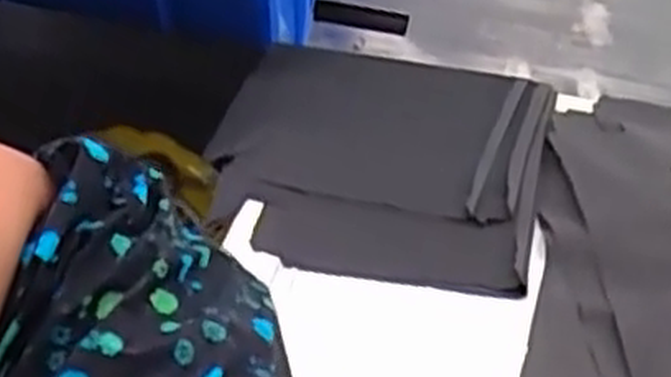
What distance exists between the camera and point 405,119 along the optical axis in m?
0.592

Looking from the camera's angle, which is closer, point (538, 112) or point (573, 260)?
point (573, 260)

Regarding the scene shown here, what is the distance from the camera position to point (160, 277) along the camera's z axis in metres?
0.330

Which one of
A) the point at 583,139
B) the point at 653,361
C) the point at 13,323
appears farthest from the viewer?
the point at 583,139

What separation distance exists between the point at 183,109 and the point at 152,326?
40.9 centimetres

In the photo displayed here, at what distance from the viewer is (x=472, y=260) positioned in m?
0.481

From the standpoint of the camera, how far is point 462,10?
805mm

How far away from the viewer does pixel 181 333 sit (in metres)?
0.324

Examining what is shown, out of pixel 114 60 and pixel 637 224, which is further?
pixel 114 60

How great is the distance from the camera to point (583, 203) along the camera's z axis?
20.37 inches

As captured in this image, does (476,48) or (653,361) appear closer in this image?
(653,361)

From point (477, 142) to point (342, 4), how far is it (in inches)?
10.81

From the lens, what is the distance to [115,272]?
0.329m

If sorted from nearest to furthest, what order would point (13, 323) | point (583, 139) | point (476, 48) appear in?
point (13, 323) → point (583, 139) → point (476, 48)

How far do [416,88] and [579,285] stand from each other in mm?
200

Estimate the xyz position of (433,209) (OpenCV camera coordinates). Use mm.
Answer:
(50, 11, 514)

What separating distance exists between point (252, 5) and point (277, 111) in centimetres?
8.9

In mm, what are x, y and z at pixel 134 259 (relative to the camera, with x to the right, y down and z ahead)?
(-66, 23, 333)

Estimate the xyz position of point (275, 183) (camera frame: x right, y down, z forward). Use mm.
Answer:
(-31, -3, 521)

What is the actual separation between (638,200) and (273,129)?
203 millimetres

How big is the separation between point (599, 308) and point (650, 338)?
28mm

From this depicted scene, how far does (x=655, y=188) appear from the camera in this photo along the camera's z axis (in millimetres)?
521

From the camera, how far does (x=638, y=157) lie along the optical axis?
21.66 inches
